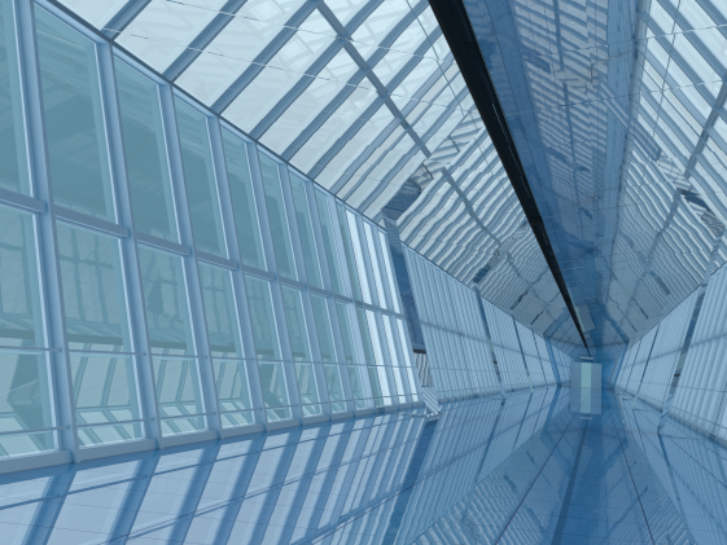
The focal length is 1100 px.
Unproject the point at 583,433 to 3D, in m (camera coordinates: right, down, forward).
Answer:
(4.26, 2.97, 22.36)

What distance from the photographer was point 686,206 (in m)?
19.7

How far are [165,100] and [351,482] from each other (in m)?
6.60

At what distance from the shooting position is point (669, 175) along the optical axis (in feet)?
53.2

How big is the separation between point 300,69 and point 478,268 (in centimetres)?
2486

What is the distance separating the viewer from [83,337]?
33.4 metres

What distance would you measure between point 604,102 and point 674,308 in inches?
1270

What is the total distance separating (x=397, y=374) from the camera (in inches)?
970

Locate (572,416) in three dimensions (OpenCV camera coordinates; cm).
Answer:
(559, 367, 3085)

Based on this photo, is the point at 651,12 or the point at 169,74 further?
the point at 169,74

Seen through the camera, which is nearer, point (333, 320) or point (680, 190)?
point (680, 190)

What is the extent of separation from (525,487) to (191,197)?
2441 cm

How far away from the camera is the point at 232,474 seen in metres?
10.5

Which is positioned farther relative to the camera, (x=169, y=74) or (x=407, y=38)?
(x=169, y=74)

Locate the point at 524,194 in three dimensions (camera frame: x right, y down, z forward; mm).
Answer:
(2541, -1226, 17477)

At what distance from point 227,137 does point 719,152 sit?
77.9 ft

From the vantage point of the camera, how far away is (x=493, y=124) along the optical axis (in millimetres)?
12444

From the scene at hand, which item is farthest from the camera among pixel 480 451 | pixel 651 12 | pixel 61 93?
pixel 61 93

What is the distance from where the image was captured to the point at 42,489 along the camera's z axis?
8528 mm

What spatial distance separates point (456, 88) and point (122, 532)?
5.24 metres

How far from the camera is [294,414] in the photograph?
60.2 ft

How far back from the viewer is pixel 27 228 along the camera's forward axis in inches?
1427

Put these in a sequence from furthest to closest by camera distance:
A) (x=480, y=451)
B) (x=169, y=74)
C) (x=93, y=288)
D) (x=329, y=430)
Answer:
1. (x=93, y=288)
2. (x=329, y=430)
3. (x=480, y=451)
4. (x=169, y=74)
